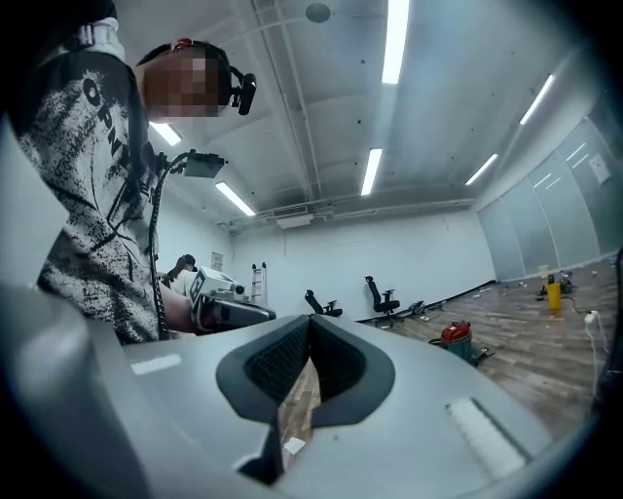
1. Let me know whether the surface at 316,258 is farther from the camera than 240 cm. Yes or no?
Yes
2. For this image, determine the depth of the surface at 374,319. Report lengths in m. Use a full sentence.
The distance between the lens and the surface at 374,319 is 3.38 m.
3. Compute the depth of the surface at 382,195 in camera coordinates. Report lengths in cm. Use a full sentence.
The surface at 382,195 appears at a camera distance of 398 cm.
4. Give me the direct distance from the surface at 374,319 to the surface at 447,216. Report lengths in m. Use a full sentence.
The actual distance between the surface at 374,319 and the surface at 447,216 is close to 4.01 m.
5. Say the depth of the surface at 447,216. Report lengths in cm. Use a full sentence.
From the lens, the surface at 447,216 is about 376 cm away.
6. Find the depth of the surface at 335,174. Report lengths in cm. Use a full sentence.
Looking through the camera, the surface at 335,174 is about 341 cm away.
